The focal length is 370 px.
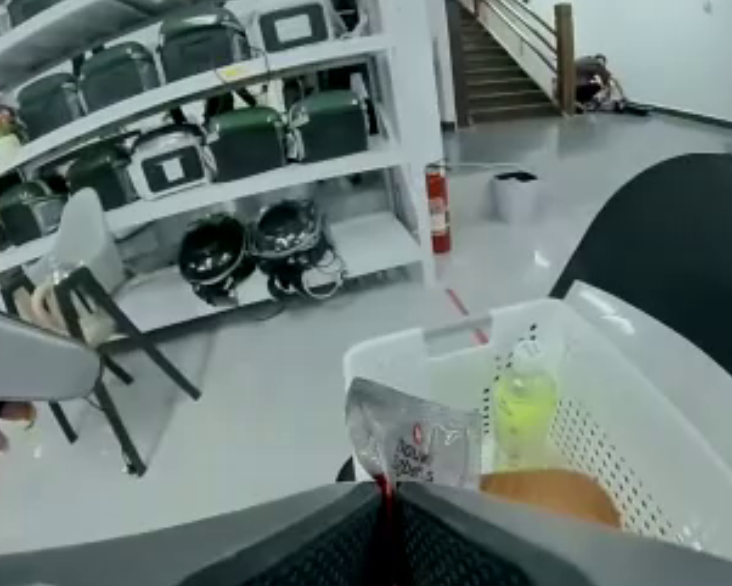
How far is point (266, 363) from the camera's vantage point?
137.0 centimetres

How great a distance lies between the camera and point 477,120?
3.777m

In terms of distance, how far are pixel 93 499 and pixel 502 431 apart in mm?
1290

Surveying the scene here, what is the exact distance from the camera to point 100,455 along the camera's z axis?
109.3 cm

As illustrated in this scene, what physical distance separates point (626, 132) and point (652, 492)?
4067 mm

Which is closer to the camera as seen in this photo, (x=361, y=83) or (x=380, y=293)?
(x=380, y=293)

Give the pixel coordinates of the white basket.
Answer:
(723, 448)

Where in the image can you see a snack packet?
(409,441)

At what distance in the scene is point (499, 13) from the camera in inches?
165.87

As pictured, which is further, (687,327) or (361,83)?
(361,83)

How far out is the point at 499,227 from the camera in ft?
6.510

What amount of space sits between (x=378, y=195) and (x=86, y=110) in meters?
1.446

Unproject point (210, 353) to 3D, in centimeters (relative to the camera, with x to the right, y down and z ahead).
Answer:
(-65.2, 25.1, 147.8)

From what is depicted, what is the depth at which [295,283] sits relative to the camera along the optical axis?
1.490m

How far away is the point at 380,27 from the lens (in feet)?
4.699

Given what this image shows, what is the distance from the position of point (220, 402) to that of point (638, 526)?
4.122ft

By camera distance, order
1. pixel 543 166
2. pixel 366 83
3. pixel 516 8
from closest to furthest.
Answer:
pixel 366 83 < pixel 543 166 < pixel 516 8

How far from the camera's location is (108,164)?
51.76 inches

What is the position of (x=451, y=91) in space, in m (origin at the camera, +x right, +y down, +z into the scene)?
(0.842, -2.062, 3.421)

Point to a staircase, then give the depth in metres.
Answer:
[509, 32], 4.191 metres
